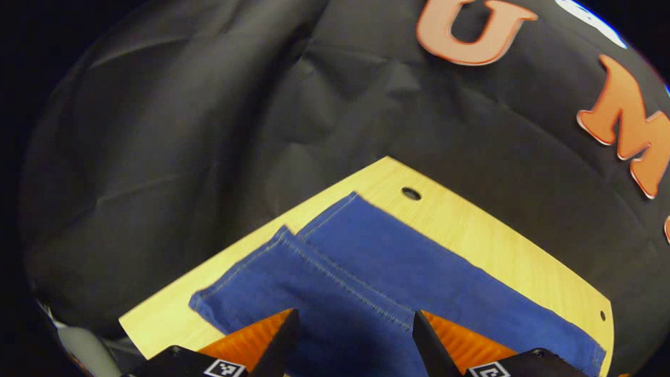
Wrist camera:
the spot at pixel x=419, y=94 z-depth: 0.555 m
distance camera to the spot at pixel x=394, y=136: 0.682 m
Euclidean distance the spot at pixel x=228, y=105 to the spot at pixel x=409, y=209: 0.566 m
